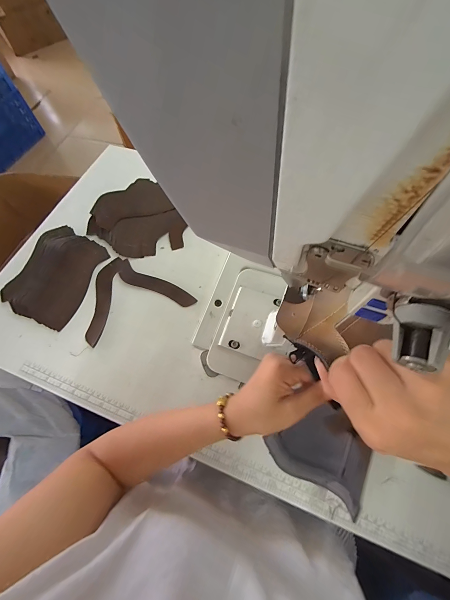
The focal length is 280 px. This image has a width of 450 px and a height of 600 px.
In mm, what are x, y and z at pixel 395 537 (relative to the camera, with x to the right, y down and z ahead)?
(197, 275, 326)

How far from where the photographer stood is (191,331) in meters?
0.451

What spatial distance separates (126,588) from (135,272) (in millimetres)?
410

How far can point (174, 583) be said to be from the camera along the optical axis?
0.215 m

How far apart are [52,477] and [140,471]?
0.281 ft

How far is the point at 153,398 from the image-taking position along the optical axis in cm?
41.3

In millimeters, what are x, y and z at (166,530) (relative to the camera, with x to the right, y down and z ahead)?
(-56, 221, 270)

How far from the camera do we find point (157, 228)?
1.781 ft

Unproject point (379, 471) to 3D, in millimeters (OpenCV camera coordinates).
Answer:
(193, 215, 352)

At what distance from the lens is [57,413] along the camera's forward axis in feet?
1.827

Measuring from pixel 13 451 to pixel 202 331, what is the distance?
38.8 cm

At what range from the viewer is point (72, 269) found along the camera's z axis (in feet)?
1.628

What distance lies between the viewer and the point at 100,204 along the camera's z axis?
1.809 feet

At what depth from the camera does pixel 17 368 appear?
0.439m

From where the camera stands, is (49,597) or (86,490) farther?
(86,490)

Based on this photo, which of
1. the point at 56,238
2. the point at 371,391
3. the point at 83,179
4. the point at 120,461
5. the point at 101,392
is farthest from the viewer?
the point at 83,179

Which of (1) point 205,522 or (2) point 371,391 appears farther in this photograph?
(1) point 205,522

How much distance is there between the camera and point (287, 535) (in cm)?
34.7

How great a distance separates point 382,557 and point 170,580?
43.4 centimetres

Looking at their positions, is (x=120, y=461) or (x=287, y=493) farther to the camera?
(x=287, y=493)

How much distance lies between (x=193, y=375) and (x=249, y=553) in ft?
0.695

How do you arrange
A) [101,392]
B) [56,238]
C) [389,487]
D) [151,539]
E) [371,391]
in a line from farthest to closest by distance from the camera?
[56,238], [101,392], [389,487], [151,539], [371,391]

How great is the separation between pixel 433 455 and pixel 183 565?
0.709 feet
